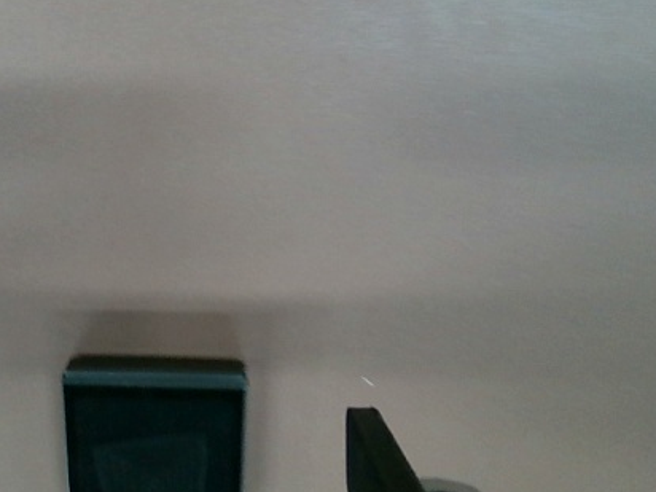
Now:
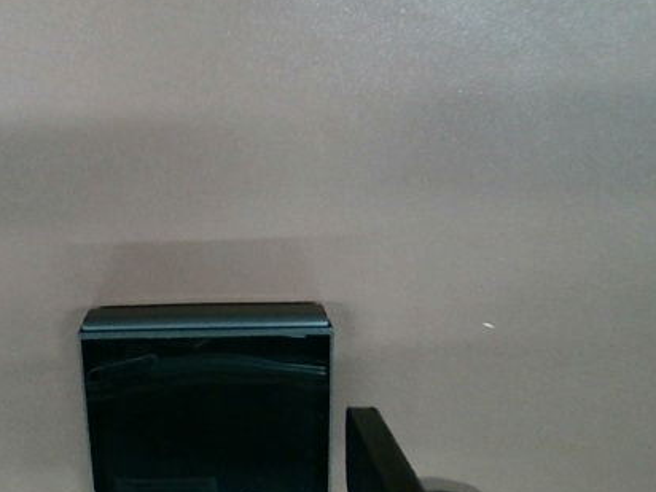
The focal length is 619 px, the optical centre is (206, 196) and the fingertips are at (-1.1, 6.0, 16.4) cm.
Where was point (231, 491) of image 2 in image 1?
out of view
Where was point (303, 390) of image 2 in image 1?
[224, 427]
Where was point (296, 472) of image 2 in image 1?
[218, 483]
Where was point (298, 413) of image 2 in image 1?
[221, 442]
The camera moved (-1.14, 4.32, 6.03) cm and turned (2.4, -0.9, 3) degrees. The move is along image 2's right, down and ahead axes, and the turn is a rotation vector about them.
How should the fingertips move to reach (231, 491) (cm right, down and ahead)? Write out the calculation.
Same point in image 1: out of view, so can't triangulate
Depth by eye ≈ 17.6 cm
Right of the camera = (x − centre x) × depth ÷ focal length = (231 − 206) × 17.6 ÷ 619 = 0.7 cm
Down from the camera = (y − centre y) × depth ÷ focal length = (491 − 196) × 17.6 ÷ 619 = 8.4 cm
From the fingertips = (right, down, depth) − fingertips = (0.7, 8.4, 17.6) − (-1.1, 6.0, 16.4) = (1.8, 2.4, 1.2) cm
Between the fingers? no
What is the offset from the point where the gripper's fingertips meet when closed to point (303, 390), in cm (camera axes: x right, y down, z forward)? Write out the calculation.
Same point in image 1: (224, 427)
Lens distortion: small
With the camera's turn undone = (224, 427) rotated by (-2.4, 0.9, -3) degrees = (247, 456)
Disparity in y = 456 − 390 = 66 px
Pixels from centre = 456 − 196 = 260 px
Depth = (focal length × move down − pixels from centre × move ahead) ÷ disparity = (619 × 4.32 − 260 × 6.03) ÷ 66 = (2674.08 − 1567.8) ÷ 66 = 1106.28 ÷ 66 = 16.8 cm
Right of the camera = (x − centre x) × depth ÷ focal length = (303 − 206) × 16.8 ÷ 619 = 2.6 cm
Down from the camera = (y − centre y) × depth ÷ focal length = (390 − 196) × 16.8 ÷ 619 = 5.3 cm
From the fingertips = (right, down, depth) − fingertips = (2.6, 5.3, 16.8) − (-1.1, 6.0, 16.4) = (3.7, -0.7, 0.4) cm
Between the fingers? maybe
